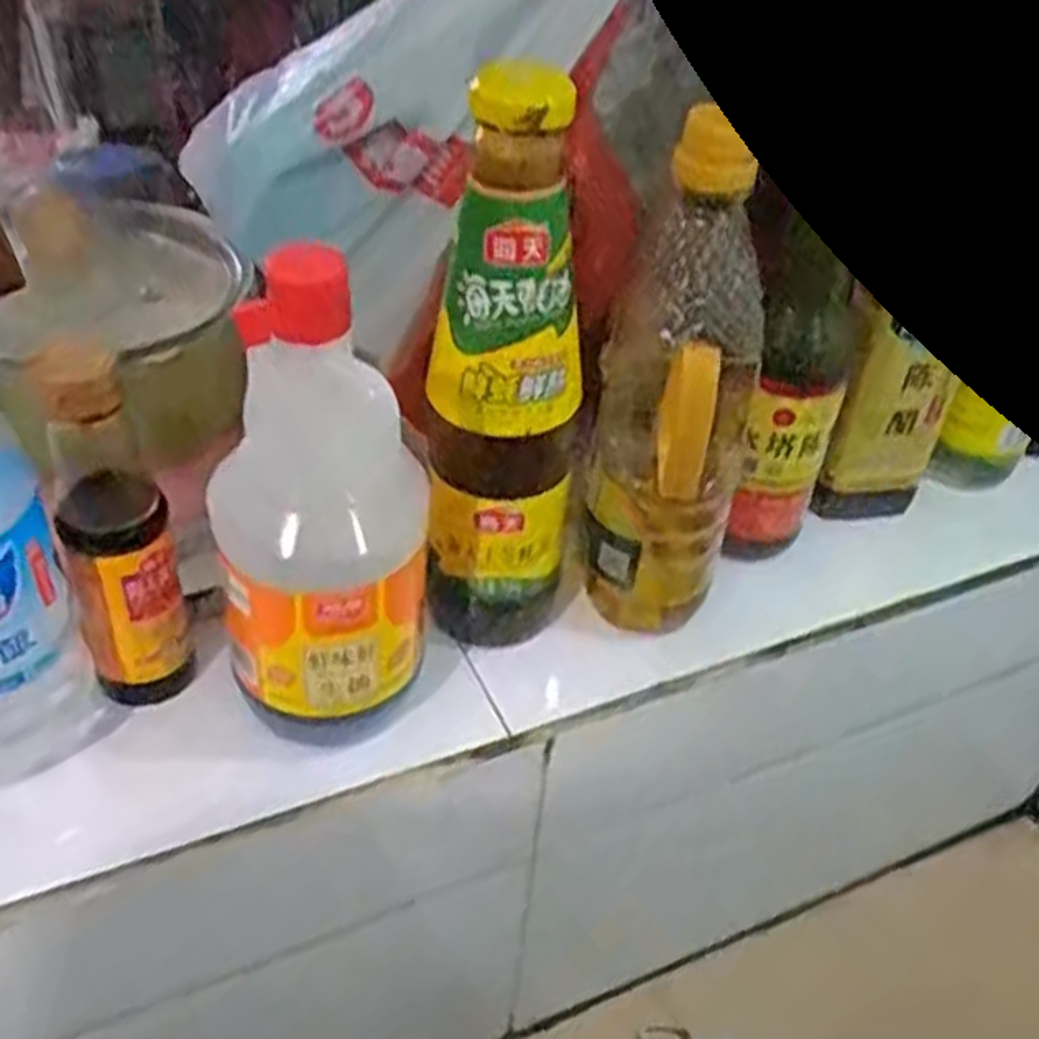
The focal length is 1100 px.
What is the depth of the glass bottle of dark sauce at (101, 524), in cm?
48.4
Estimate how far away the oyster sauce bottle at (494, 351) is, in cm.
47.8
